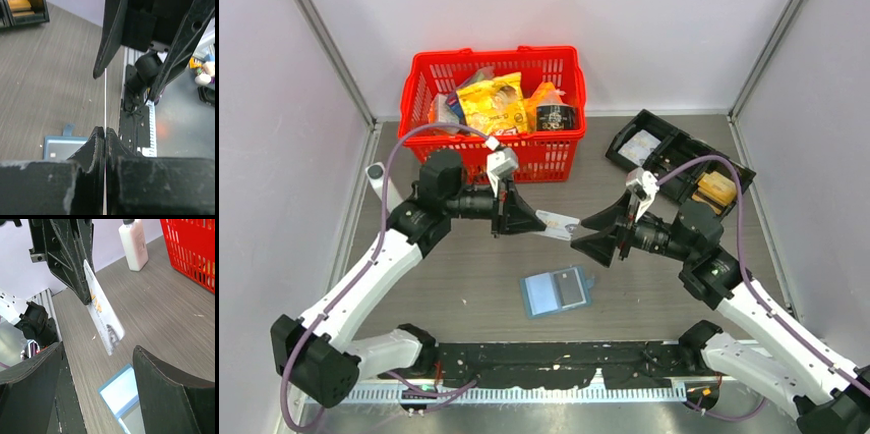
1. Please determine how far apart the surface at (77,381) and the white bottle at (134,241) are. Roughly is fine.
Approx. 46cm.
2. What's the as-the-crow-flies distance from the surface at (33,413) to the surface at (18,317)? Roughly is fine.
Approx. 41cm.
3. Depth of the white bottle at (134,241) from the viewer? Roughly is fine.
Approx. 56cm.
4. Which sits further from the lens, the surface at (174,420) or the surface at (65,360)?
The surface at (65,360).
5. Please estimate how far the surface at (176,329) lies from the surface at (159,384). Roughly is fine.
Approx. 40cm.
